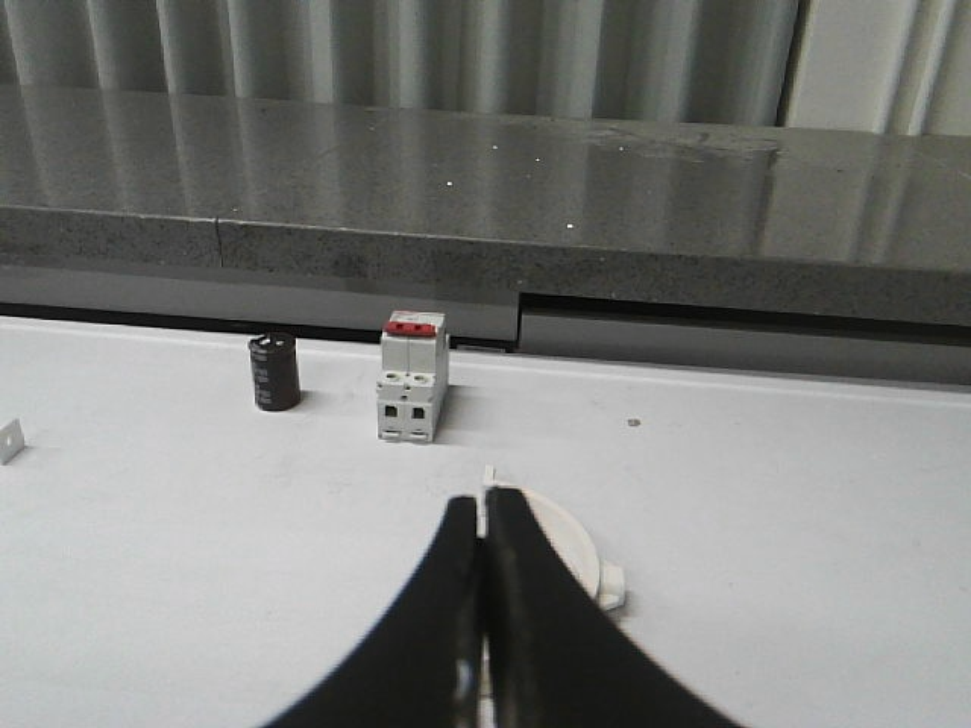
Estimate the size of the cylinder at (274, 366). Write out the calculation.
Actual size ≈ 5.3 cm
Edges: (271, 332), (278, 409)
Apparent size = sqrt((278 - 271)^2 + (409 - 332)^2) = 77 px
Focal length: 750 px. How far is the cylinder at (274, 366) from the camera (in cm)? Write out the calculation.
Depth = focal length * actual size / apparent size = 750 * 5.3 / 77 = 51.6 cm
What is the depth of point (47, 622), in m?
0.341
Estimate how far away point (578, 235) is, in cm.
57.4
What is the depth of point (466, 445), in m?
0.483
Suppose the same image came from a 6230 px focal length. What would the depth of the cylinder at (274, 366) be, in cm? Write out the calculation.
Depth = focal length * actual size / apparent size = 6230 * 5.3 / 77 = 428.8 cm
